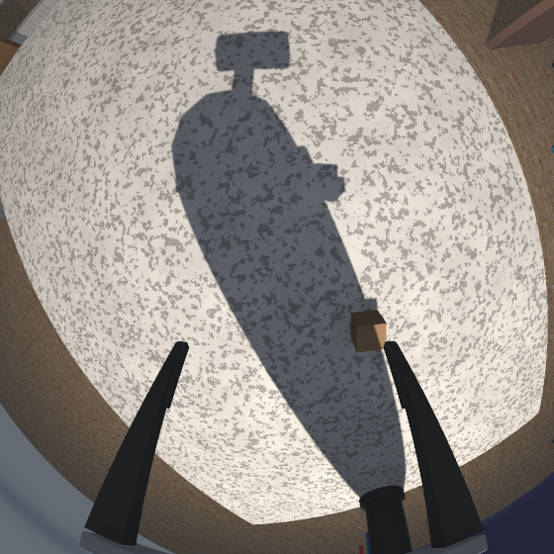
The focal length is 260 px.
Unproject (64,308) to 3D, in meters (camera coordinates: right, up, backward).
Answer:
(-0.315, -0.046, -0.294)

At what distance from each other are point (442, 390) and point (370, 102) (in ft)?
1.145

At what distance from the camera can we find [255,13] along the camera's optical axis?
176 millimetres

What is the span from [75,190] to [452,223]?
0.436m

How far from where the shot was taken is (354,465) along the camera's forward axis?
321mm

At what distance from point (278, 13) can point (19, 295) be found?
2.059 m

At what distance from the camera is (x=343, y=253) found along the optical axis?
0.240 m

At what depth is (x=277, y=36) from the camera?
0.184m

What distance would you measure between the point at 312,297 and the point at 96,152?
0.300m

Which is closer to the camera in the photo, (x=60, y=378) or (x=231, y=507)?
(x=231, y=507)

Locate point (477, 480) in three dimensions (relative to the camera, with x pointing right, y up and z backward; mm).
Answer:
(1746, -1772, -1274)

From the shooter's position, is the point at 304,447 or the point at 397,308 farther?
the point at 304,447

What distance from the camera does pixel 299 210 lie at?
23.3 cm

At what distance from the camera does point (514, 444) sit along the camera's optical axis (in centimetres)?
114.3

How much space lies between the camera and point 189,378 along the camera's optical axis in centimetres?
29.7

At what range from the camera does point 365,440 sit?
30.3 centimetres

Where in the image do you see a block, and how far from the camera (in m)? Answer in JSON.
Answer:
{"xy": [368, 330], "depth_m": 0.223}

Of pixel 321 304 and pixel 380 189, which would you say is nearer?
pixel 380 189
